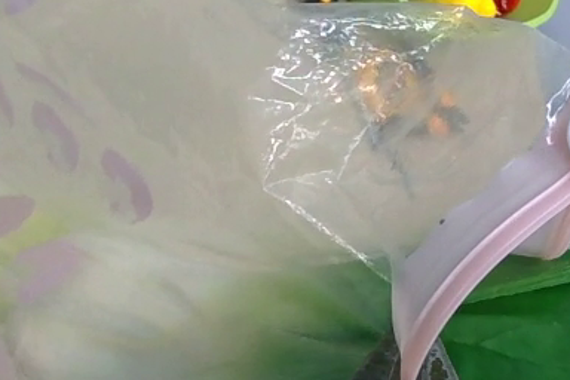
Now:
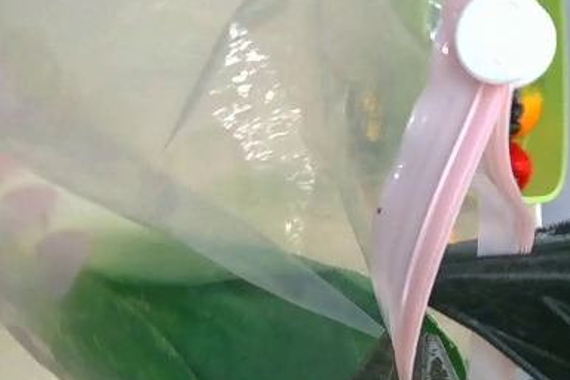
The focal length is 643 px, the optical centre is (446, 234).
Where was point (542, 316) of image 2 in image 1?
moved
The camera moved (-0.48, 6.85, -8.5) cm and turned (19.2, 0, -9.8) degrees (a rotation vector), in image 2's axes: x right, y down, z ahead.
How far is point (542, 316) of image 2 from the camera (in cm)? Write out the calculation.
Match in image 1: it moved, so can't triangulate
Estimated depth ~ 19.7 cm
